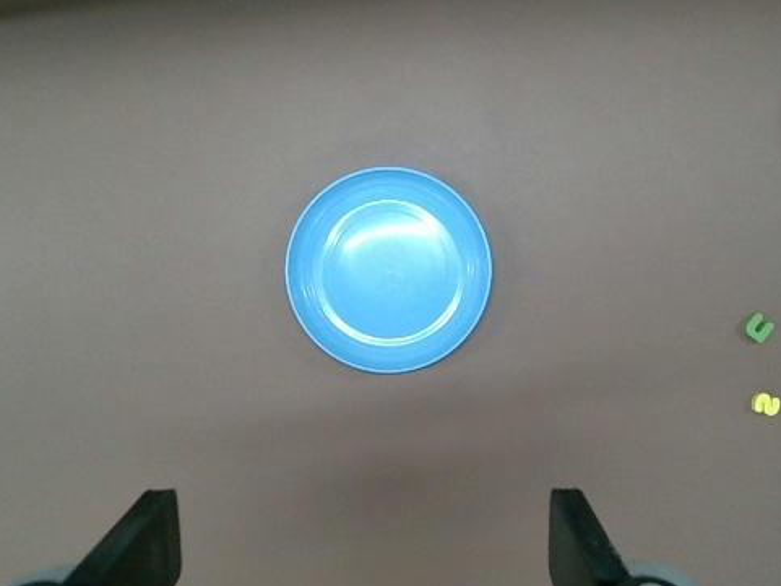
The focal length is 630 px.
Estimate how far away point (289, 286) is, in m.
0.604
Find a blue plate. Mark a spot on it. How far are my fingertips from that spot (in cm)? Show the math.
Where the fingertips would meet: at (366, 503), depth ≈ 16.4 cm
Blue plate: at (388, 257), depth ≈ 61.6 cm
Ahead = object depth - fingertip depth = 61.6 - 16.4 = 45.2 cm
Right of the fingertips ≈ -0.6 cm
Down from the fingertips ≈ -7.0 cm
Total distance = √(ahead² + right² + down²) = √(45.2² + (-0.6)² + (-7.0)²) = 45.7 cm
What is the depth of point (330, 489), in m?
0.625
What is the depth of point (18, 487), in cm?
62.6
